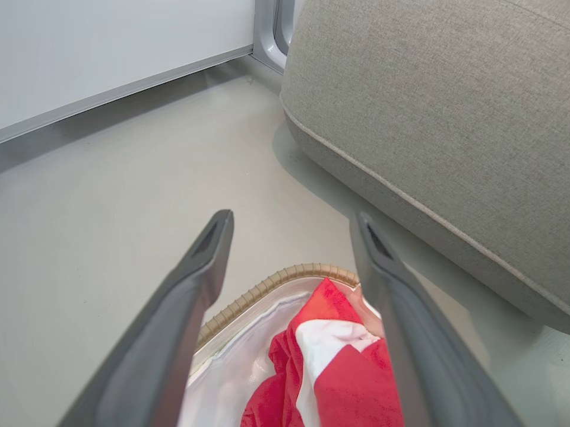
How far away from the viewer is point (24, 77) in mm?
351

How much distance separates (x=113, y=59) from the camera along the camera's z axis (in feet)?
1.380

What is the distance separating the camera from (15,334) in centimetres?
30.7

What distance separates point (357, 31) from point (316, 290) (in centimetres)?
26.8

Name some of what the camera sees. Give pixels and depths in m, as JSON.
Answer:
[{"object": "garment", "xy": [336, 367], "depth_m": 0.194}, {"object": "grey post", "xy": [271, 29], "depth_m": 0.595}, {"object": "grey baseboard", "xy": [81, 107], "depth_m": 0.431}]

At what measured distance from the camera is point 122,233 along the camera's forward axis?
0.396m

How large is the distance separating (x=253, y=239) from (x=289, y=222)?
0.065 m

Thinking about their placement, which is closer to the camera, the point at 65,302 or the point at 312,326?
the point at 312,326

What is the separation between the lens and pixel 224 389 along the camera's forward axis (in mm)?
254

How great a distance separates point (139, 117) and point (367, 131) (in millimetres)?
428

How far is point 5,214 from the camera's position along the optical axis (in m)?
0.383

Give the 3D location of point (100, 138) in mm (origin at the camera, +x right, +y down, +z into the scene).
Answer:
(-321, -131, 488)

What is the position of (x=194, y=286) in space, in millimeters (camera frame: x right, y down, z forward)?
(-23, 18, 73)

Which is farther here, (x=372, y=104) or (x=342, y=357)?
(x=372, y=104)

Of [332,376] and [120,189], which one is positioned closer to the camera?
[332,376]

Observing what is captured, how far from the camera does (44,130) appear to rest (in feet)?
1.571

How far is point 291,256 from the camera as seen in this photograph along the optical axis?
0.421 meters

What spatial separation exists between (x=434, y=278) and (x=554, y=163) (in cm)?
24.1
